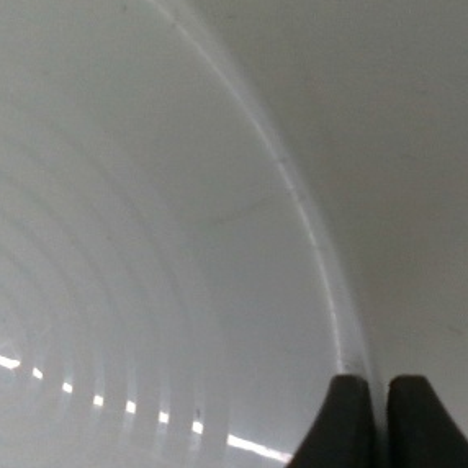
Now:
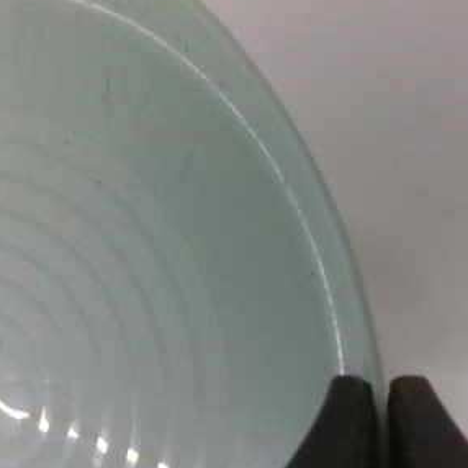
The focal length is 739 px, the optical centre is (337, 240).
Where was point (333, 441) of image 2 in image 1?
on the gripper
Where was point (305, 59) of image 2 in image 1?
out of view
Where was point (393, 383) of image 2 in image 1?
on the gripper
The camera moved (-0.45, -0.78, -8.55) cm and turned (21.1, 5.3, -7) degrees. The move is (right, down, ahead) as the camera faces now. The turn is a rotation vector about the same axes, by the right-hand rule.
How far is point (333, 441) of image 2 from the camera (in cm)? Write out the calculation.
In image 1: it moves with the camera, so can't triangulate
Estimated depth ~ 9.4 cm
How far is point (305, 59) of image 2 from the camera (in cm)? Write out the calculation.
In image 1: out of view, so can't triangulate
Estimated depth ~ 29.8 cm
